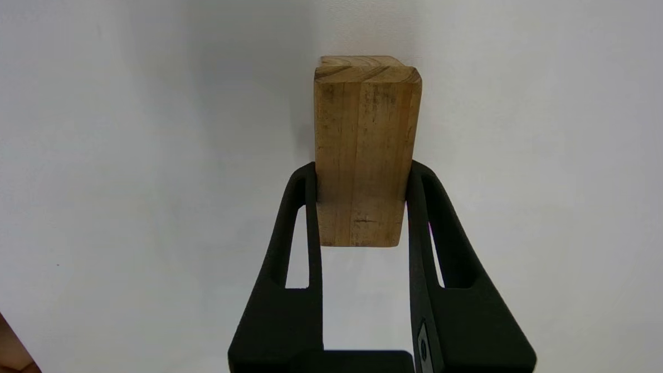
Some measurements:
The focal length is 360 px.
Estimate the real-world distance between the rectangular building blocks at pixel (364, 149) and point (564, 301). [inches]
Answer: About 9.3 in.
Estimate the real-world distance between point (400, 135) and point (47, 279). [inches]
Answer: About 8.7 in.
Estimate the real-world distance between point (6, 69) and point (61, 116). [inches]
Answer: About 1.1 in.
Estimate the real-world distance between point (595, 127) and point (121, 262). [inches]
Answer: About 11.3 in.
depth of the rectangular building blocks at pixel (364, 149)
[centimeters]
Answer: Estimated at 12.8 cm.
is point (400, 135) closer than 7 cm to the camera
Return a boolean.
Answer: false
